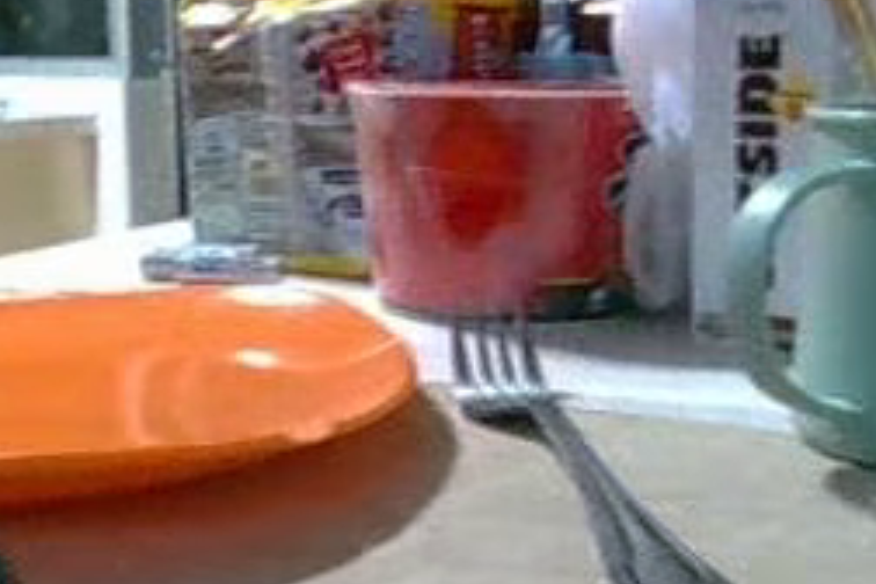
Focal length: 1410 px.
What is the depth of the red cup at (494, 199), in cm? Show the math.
True size ≈ 9.5 cm
Endpoints: (364, 197), (622, 202)
Apparent size = √((622 - 364)² + (202 - 197)²) = 258 px
Distance from the camera = focal length · true size / apparent size = 1410 · 9.5 / 258 = 51.9 cm
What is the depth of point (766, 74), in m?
0.421
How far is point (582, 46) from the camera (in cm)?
57.7
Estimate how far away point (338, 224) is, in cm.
60.5
